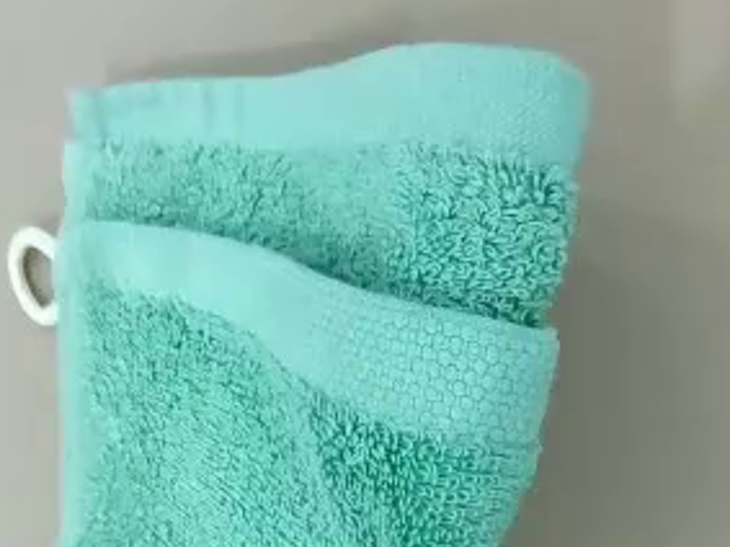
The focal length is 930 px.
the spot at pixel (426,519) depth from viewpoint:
0.136 meters
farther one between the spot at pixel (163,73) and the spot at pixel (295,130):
the spot at pixel (163,73)
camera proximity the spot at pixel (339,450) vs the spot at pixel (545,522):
the spot at pixel (339,450)
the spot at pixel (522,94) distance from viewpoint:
0.151 meters
